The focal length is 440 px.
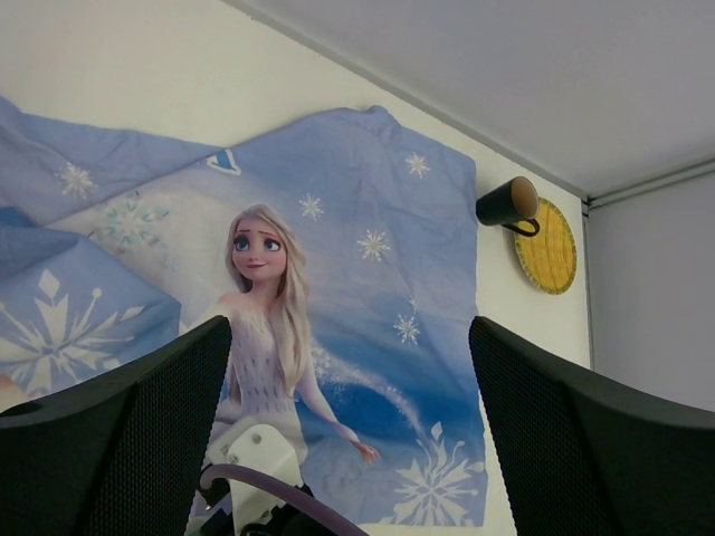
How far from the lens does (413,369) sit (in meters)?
0.562

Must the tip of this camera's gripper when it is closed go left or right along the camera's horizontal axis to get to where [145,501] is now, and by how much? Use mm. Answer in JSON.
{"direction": "left", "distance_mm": 40}

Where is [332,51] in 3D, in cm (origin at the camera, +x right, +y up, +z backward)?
(-3.7, 30.6, -61.0)

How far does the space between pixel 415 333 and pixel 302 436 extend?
195mm

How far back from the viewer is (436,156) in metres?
0.686

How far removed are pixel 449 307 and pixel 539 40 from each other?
0.377 metres

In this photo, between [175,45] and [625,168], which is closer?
[175,45]

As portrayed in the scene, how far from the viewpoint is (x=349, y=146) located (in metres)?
0.577

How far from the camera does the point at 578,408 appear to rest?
0.080 metres

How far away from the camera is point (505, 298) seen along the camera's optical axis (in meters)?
0.714

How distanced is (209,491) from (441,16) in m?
0.571

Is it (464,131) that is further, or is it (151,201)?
(464,131)

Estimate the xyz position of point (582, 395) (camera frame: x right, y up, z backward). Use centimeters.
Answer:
(4.1, -2.3, -8.0)

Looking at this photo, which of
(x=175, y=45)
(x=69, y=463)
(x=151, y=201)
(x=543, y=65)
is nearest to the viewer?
(x=69, y=463)

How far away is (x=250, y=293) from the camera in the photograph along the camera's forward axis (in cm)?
47.1

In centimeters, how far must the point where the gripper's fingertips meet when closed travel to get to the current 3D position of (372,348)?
39.2

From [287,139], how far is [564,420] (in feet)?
1.645

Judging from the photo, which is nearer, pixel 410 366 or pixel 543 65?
pixel 410 366

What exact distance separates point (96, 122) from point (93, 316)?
215 mm

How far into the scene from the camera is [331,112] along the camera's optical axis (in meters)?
0.572

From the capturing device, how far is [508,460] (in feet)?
0.380

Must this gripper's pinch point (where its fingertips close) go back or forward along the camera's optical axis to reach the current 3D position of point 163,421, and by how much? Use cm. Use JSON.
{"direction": "back", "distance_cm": 5.2}

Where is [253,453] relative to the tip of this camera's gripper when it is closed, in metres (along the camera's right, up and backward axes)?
(-0.068, -0.106, -0.146)

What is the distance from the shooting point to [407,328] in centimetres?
56.1

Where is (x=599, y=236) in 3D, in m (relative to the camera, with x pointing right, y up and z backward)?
(0.527, 0.075, -0.954)

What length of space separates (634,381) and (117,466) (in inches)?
38.08

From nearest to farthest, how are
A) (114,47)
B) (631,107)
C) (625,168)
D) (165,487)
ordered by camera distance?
(165,487), (114,47), (631,107), (625,168)
